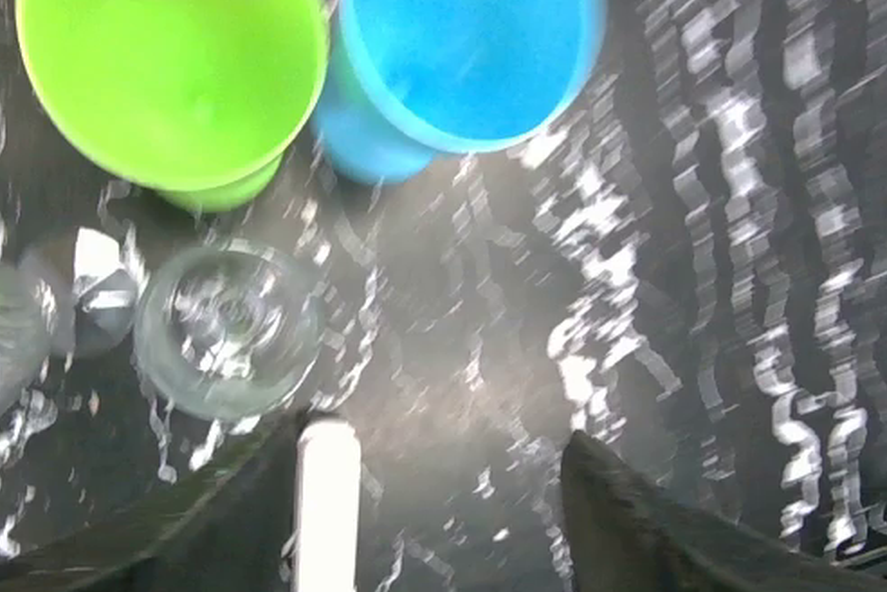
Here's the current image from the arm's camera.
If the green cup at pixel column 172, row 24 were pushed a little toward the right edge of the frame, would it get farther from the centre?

no

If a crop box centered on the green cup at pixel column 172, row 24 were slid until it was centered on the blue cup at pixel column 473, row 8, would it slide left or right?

right

